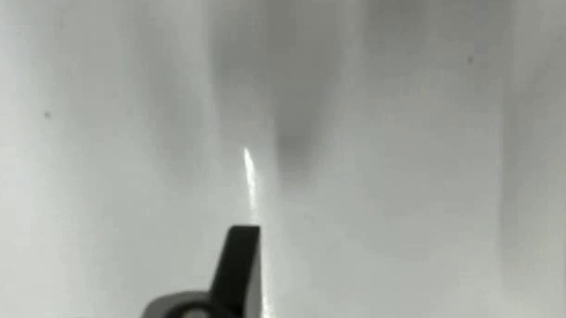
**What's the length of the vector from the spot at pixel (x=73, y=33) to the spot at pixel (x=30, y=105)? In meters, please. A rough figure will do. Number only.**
0.02

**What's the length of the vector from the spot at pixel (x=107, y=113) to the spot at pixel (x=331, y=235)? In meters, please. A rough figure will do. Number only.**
0.07

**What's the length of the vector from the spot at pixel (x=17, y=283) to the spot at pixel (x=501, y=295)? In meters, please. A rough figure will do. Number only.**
0.15

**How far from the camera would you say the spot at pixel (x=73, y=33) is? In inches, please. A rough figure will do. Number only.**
7

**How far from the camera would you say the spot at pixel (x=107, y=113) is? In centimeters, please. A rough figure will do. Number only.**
17

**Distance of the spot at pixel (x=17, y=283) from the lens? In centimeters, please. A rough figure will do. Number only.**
18

